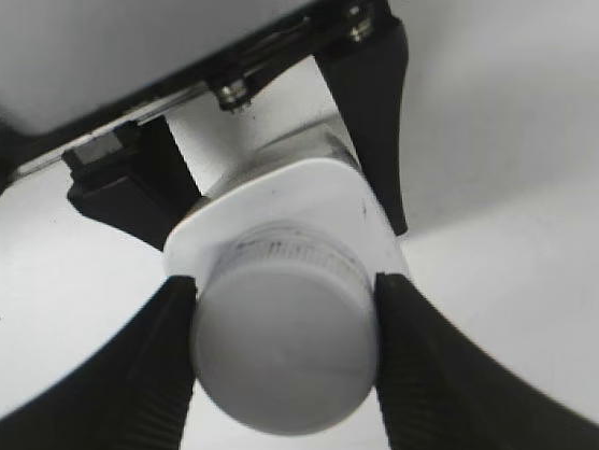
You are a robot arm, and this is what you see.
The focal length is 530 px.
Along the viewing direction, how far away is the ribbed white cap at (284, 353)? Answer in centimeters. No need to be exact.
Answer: 10 centimeters.
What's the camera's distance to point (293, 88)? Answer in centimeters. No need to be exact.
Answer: 22 centimeters.
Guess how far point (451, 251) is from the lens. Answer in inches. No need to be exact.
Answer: 9 inches.
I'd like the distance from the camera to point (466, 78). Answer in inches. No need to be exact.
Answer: 8 inches.
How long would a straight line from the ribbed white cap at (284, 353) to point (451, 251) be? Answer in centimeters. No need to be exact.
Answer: 14 centimeters.
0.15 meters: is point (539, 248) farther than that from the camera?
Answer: Yes.
